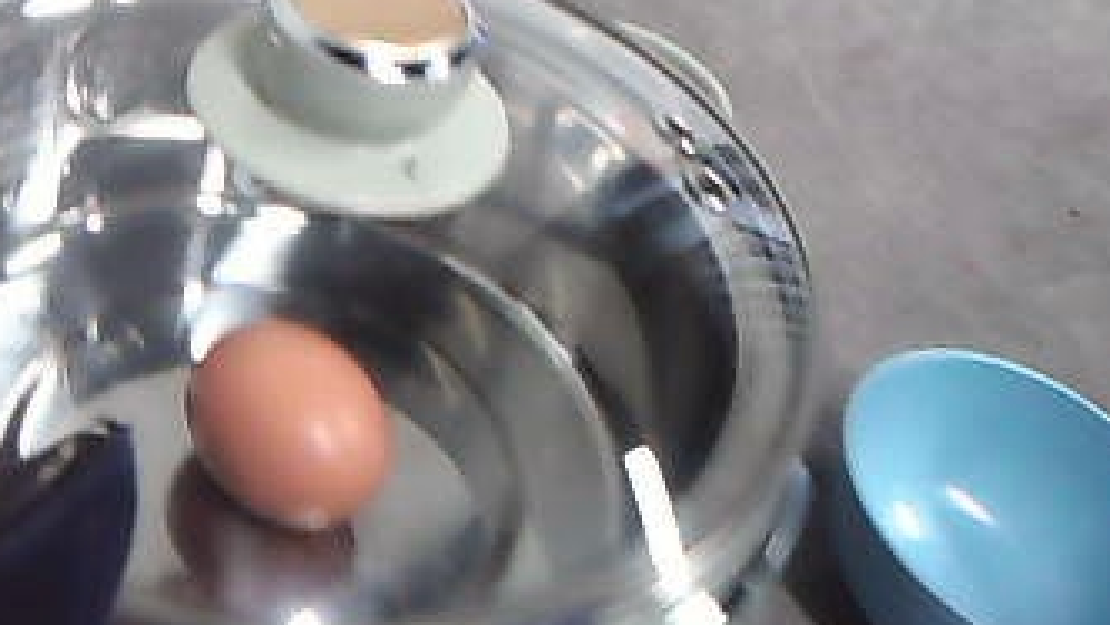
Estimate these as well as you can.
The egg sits 36.5 centimeters from the camera.
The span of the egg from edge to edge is 5.5 centimeters.
